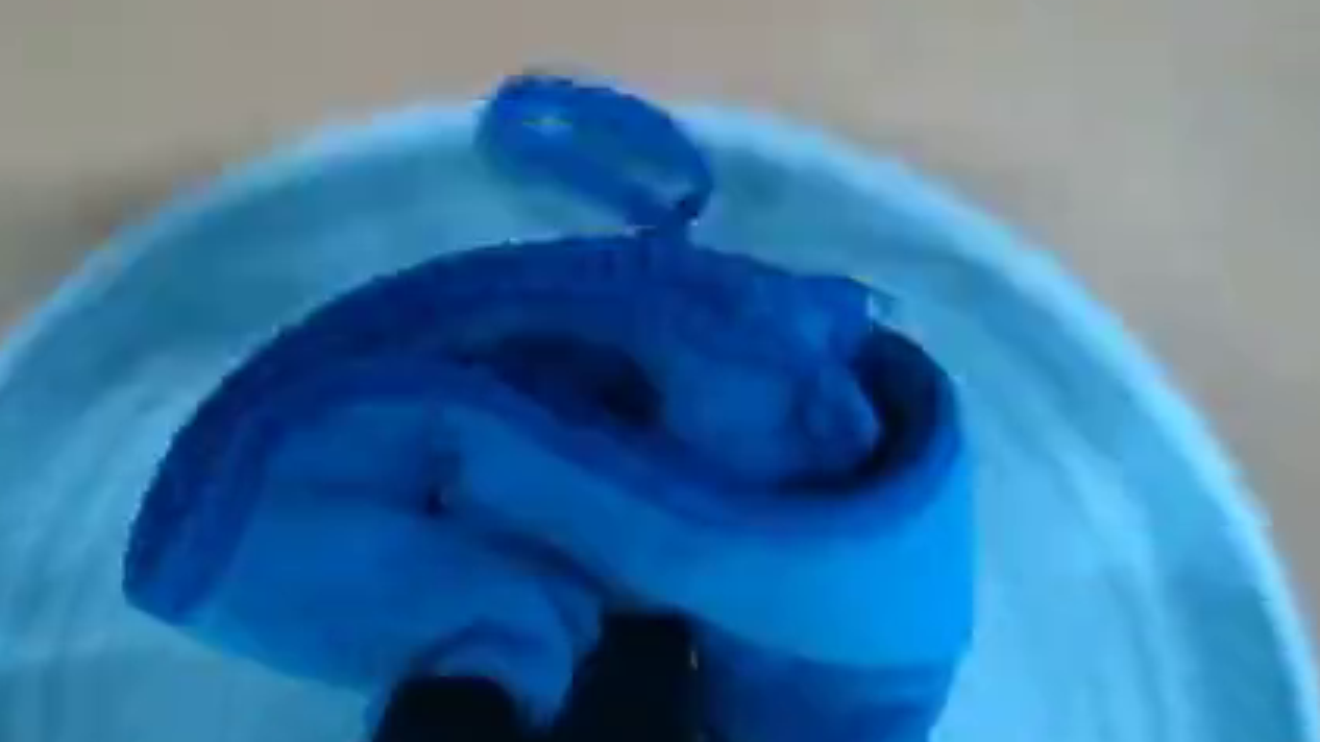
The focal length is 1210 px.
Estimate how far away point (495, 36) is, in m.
0.178
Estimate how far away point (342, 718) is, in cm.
17.9
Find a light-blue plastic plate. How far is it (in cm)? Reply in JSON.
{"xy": [1133, 721], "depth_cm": 16.7}
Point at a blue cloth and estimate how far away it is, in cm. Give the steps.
Pixel: (514, 439)
Edges: (519, 696), (683, 134)
Size in the image = √((683 - 519)² + (696 - 134)²) = 585 px
Physical size ≈ 7.2 cm
Distance from the camera = focal length · physical size / size in the image = 1210 · 7.2 / 585 = 14.9 cm
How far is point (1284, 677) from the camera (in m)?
0.153
